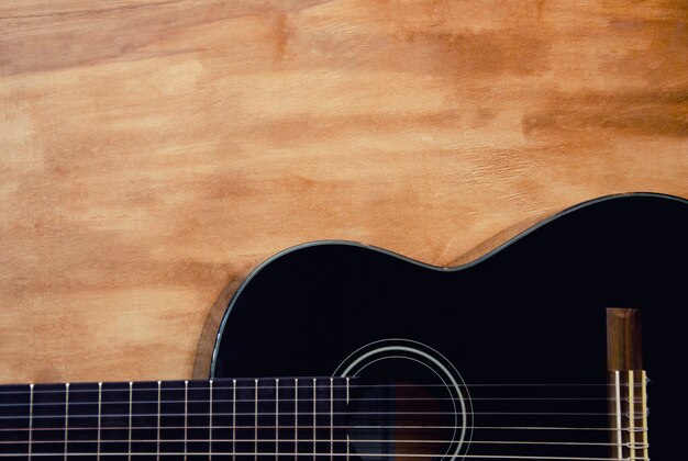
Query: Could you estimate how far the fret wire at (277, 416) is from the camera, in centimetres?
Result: ~77.1cm
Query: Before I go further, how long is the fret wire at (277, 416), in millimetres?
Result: ~60mm
